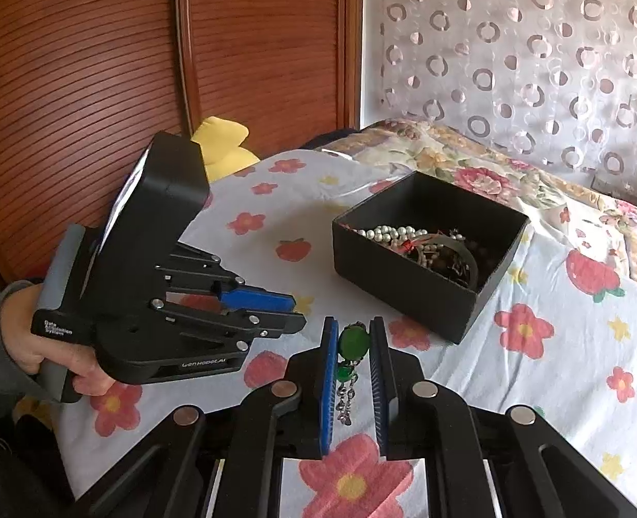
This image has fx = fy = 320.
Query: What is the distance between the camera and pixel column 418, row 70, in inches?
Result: Roughly 69.9 in
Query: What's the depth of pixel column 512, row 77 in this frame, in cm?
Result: Roughly 139.5 cm
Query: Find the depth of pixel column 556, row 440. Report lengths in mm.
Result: Roughly 49 mm
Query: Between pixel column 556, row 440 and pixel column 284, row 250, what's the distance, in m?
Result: Roughly 0.282 m
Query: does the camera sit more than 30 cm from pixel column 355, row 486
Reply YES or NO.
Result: NO
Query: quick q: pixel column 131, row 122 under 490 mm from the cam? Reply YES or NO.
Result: NO
